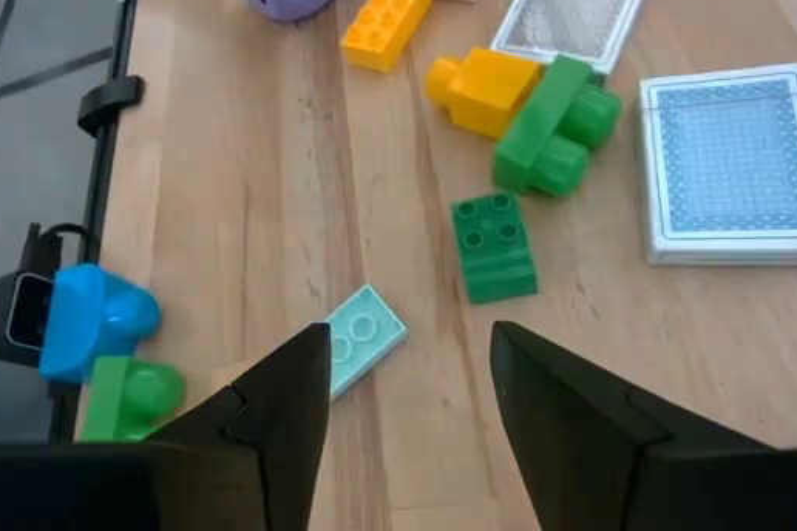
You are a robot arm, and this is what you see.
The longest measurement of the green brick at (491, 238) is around 4.9 cm.
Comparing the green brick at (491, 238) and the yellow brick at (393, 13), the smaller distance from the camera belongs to the green brick.
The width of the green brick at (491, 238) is 3.1 cm.
